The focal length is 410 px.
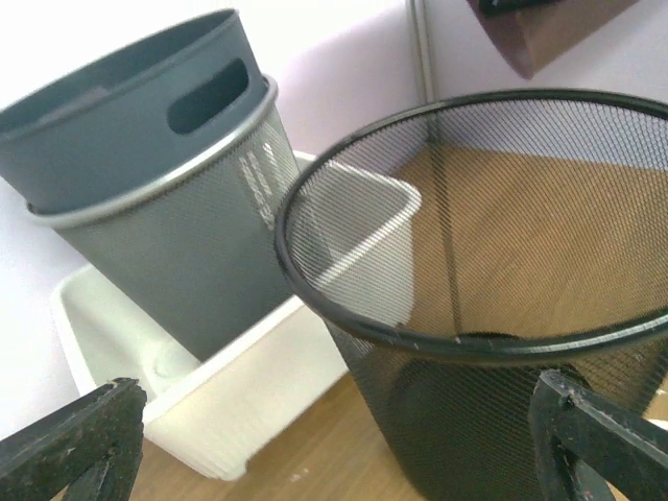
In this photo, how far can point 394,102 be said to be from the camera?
31.50 inches

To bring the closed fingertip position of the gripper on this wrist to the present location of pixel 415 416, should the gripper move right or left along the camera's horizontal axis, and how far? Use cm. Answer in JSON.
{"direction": "right", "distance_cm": 4.4}

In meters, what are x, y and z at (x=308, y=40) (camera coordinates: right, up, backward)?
(-0.037, 0.326, -0.618)

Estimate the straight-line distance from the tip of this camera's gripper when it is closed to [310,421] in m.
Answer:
0.365

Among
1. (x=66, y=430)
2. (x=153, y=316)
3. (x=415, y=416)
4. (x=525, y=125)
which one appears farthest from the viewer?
(x=153, y=316)

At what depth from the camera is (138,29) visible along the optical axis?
0.449 metres

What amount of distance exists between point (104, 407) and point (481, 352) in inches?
4.51

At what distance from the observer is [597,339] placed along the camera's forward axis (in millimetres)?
128

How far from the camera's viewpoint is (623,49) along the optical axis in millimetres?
600

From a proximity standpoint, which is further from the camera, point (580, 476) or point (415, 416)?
point (415, 416)

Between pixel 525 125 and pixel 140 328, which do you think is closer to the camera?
pixel 525 125

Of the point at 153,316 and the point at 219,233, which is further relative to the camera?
the point at 153,316

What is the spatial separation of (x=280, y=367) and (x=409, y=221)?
0.573 feet

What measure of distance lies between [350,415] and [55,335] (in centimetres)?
35.1

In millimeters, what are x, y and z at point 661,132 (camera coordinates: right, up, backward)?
(186, 70, -230)

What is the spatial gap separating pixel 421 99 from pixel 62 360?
0.775 metres

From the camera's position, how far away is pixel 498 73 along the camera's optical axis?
0.740 meters

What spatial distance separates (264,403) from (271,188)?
0.622ft

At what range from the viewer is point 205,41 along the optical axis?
258 millimetres

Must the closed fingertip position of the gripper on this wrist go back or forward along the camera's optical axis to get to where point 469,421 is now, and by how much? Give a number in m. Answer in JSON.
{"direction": "forward", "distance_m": 0.110}

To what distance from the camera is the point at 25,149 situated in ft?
0.768

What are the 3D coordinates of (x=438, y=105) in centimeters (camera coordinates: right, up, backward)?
(8.1, 11.3, -30.9)

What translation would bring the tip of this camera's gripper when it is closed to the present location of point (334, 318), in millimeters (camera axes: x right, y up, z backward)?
(0, 7, -78)

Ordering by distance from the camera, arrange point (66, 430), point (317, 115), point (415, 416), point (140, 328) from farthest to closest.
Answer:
point (317, 115)
point (140, 328)
point (415, 416)
point (66, 430)

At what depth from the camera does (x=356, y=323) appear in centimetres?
16.6

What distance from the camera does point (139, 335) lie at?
1.694 feet

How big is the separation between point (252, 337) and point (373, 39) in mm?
612
